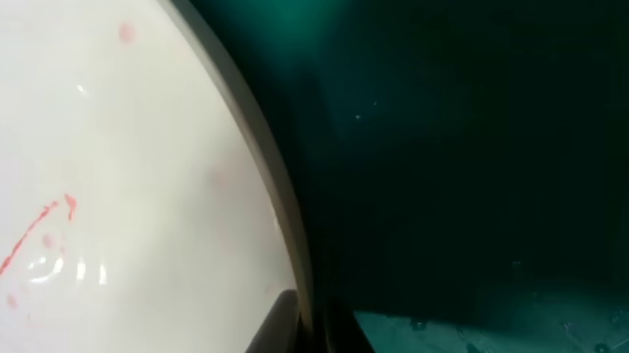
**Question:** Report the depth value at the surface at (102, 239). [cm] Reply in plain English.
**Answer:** The camera is 11.2cm from the surface at (102, 239).

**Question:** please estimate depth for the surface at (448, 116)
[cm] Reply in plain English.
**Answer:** I'd estimate 8.2cm.

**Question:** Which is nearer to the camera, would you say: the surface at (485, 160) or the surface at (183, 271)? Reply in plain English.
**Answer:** The surface at (485, 160) is in front.

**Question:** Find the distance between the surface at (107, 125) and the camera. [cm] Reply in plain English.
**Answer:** Estimated at 10.1cm.

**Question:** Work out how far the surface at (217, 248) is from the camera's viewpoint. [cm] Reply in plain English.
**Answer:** About 10.1cm from the camera.

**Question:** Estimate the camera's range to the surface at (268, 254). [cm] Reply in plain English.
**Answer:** I'd say 9.7cm.

